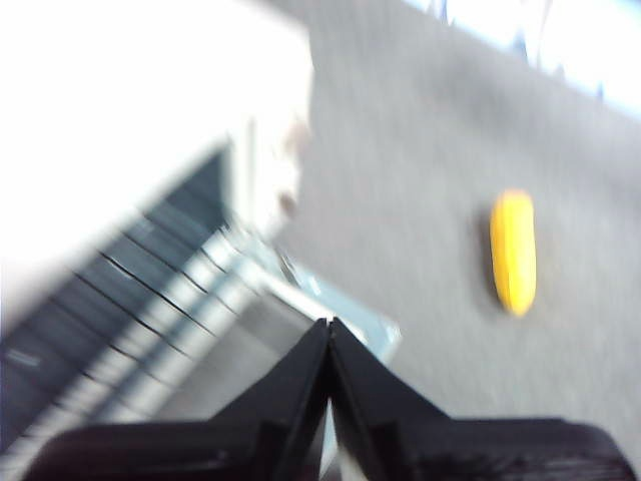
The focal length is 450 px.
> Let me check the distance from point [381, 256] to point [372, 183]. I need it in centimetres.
10.5 centimetres
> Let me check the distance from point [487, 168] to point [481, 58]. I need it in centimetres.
24.6 centimetres
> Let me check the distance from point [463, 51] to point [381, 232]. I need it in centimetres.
40.7 centimetres
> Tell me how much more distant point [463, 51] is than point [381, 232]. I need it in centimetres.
22.2 centimetres
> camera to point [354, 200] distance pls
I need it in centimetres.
54.5 centimetres
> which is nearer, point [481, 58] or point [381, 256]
point [381, 256]
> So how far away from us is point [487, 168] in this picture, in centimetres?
60.6 centimetres
